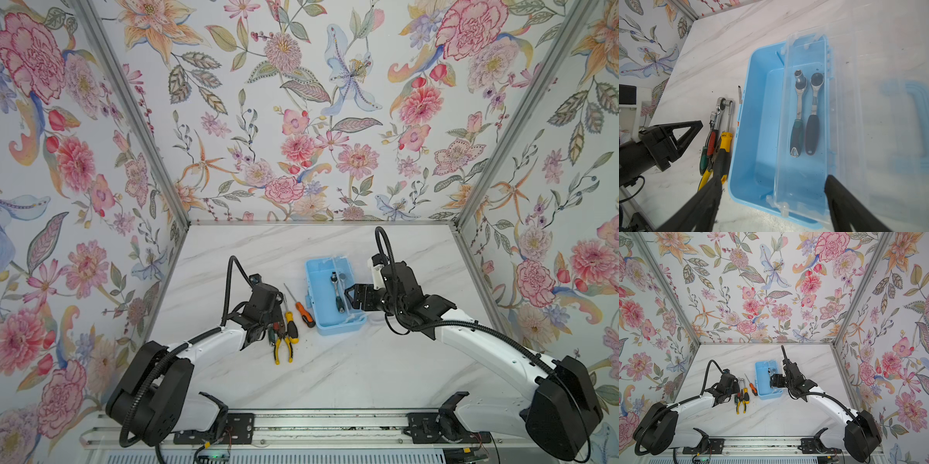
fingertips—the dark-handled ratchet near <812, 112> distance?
6.8 in.
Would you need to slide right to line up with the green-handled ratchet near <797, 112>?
Yes.
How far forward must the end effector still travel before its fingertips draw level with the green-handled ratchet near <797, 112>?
6.5 in.
